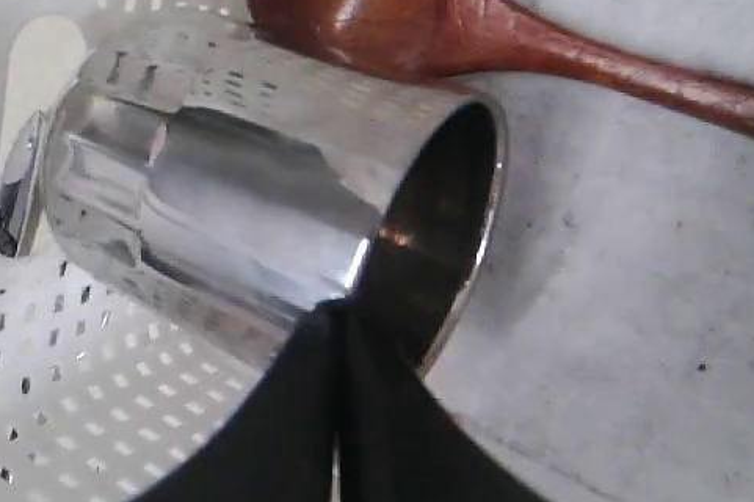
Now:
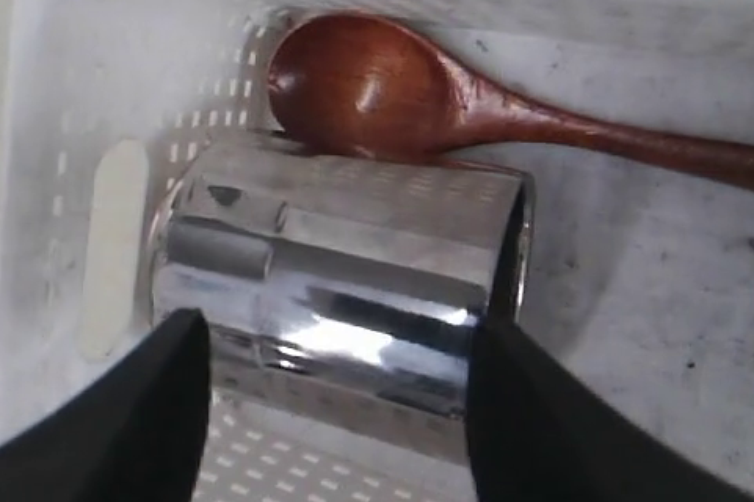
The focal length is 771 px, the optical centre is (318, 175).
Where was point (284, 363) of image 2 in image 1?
moved
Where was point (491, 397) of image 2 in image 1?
on the gripper
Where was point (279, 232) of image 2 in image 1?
moved
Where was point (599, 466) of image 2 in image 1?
on the gripper
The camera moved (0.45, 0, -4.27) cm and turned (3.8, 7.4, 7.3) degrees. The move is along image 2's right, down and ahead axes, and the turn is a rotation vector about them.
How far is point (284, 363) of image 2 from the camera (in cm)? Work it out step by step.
Same point in image 1: it moved, so can't triangulate
Depth ≈ 16.2 cm
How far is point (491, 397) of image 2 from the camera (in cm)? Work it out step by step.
Same point in image 1: it moves with the camera, so can't triangulate
Depth ≈ 10.7 cm
